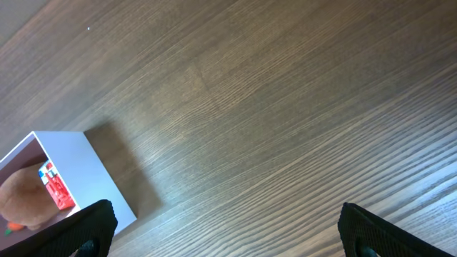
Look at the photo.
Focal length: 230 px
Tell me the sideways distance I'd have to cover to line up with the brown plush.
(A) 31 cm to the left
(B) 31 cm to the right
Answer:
(A) 31 cm to the left
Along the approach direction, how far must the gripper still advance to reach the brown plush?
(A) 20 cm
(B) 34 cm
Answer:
(A) 20 cm
